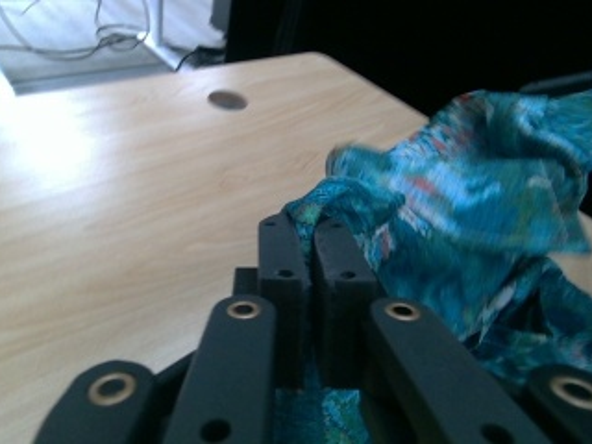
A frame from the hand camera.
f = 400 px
**which of the point at x=496, y=252 and the point at x=6, y=184 does the camera see from farther away
A) the point at x=496, y=252
B) the point at x=6, y=184**
B)

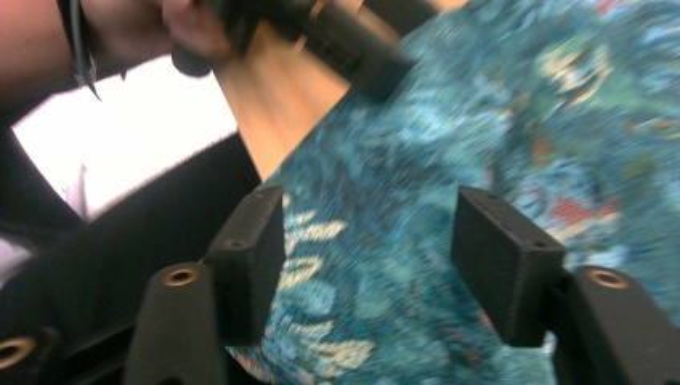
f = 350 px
**which of the point at x=339, y=263 and the point at x=92, y=289 does the camera see from farther away
A) the point at x=92, y=289
B) the point at x=339, y=263**
A)

